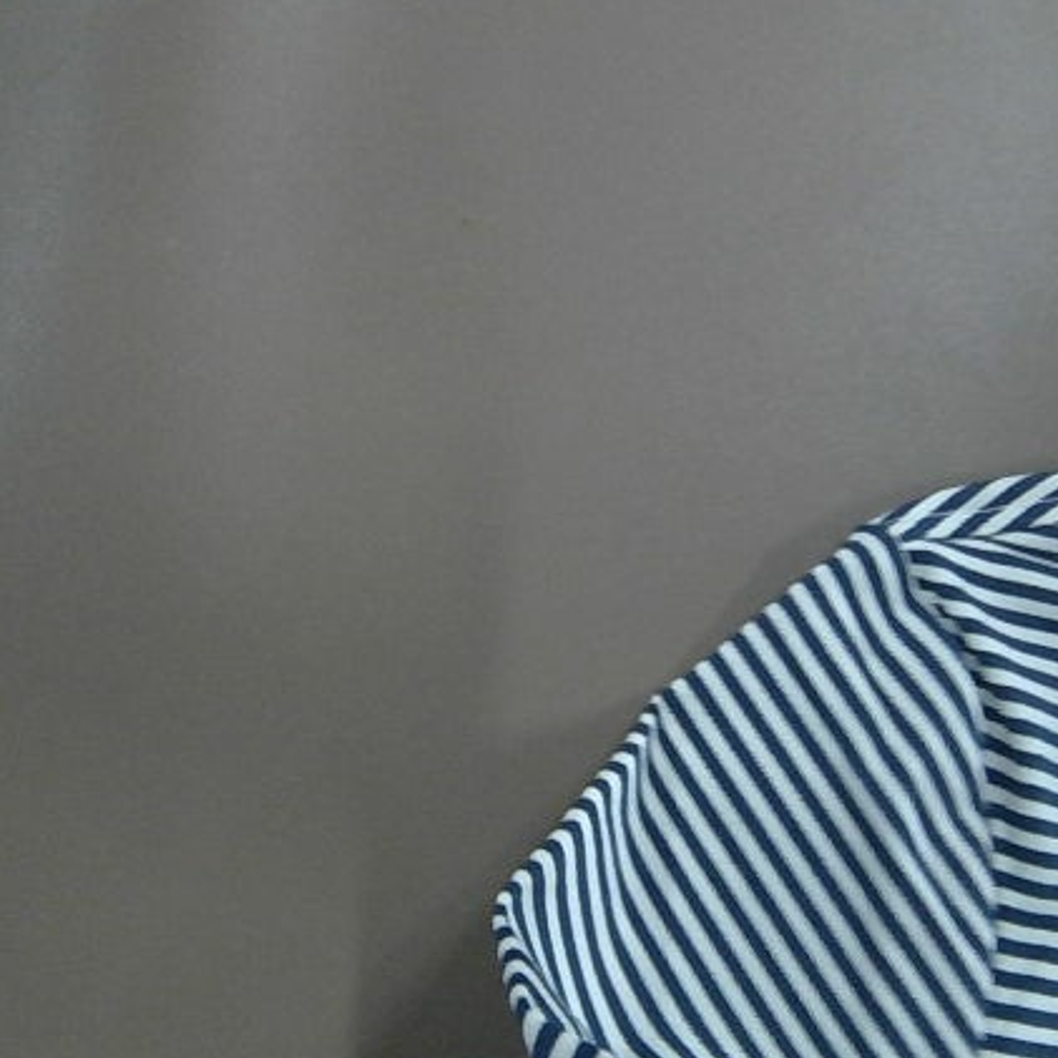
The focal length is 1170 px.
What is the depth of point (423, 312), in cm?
26.1
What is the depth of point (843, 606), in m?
0.245
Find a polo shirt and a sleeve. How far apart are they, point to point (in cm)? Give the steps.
Polo shirt: pixel (993, 855), depth ≈ 24.0 cm
Sleeve: pixel (742, 936), depth ≈ 23.1 cm
Offset across the image ≈ 5.5 cm
Depth offset = 24.0 - 23.1 = 0.9 cm
Distance = √(offset across the image² + depth offset²) = √(5.5² + 0.9²) = 5.6 cm
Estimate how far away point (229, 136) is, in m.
0.267
